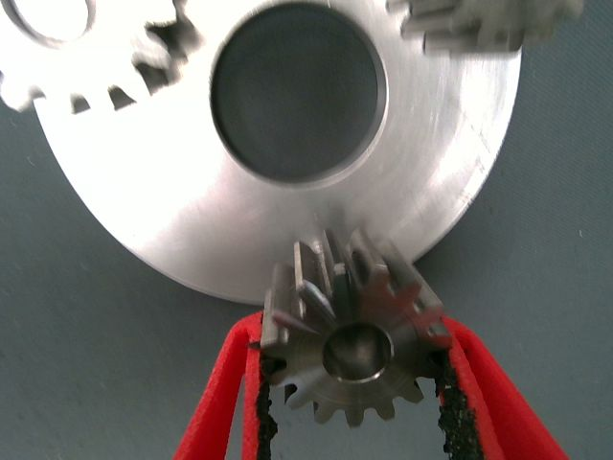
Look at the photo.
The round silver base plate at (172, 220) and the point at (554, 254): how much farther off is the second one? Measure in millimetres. by 45 mm
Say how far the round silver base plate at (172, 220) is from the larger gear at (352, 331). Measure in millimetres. Just about 68 mm.
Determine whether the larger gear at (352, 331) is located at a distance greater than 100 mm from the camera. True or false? False.
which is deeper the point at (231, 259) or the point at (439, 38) The more distant is the point at (231, 259).
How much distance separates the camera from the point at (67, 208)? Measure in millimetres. 114 mm.
